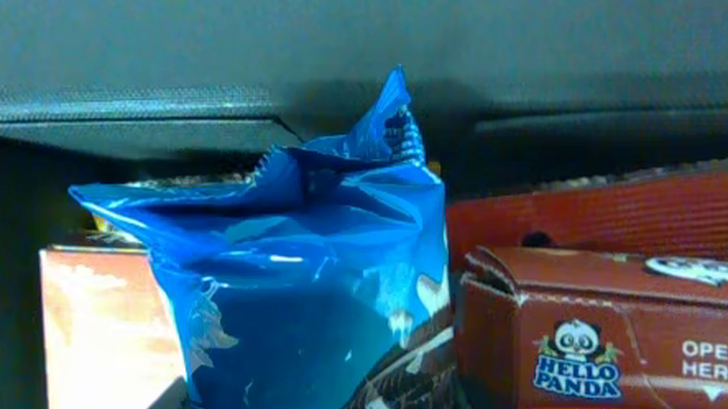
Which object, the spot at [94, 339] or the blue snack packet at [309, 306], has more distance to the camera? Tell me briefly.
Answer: Looks like the spot at [94, 339].
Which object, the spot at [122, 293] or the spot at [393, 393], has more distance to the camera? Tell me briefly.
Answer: Looks like the spot at [122, 293].
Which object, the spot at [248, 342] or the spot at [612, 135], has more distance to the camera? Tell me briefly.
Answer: Looks like the spot at [612, 135].
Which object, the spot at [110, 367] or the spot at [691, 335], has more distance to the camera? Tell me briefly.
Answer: Looks like the spot at [110, 367].
